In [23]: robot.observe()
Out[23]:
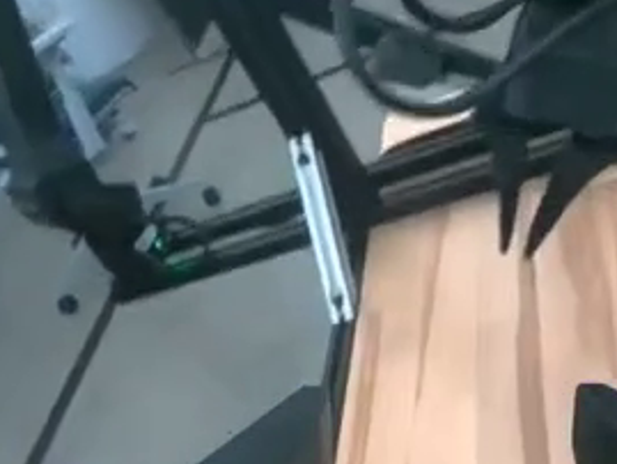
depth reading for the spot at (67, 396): 2.220m.
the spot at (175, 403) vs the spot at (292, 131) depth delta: 1.321m.
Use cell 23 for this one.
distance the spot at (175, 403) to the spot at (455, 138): 1.440m.
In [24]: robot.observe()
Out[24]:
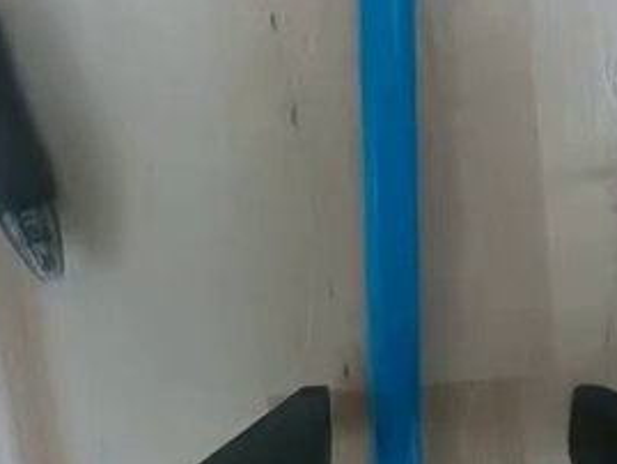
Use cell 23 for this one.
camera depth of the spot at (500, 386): 0.464m.
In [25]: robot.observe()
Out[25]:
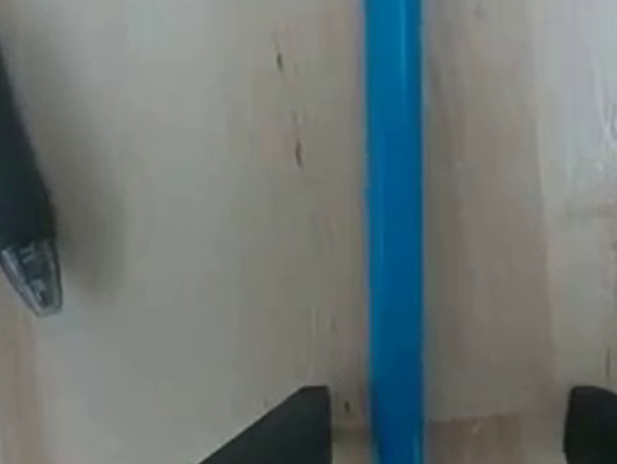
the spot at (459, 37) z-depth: 0.091m.
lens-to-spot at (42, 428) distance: 0.102m.
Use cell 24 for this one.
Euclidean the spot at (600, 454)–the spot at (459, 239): 0.032m.
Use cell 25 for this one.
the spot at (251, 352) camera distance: 0.097m.
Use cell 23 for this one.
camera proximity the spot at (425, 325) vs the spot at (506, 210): The spot at (506, 210).
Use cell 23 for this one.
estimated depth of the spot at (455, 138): 0.665m.
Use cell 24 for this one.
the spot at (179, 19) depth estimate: 0.093m.
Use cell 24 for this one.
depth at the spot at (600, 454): 0.087m.
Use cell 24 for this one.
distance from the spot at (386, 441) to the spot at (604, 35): 0.056m.
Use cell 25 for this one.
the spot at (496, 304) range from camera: 0.093m.
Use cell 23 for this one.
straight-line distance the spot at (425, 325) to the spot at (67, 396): 1.900m.
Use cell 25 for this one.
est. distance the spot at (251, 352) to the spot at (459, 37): 0.047m.
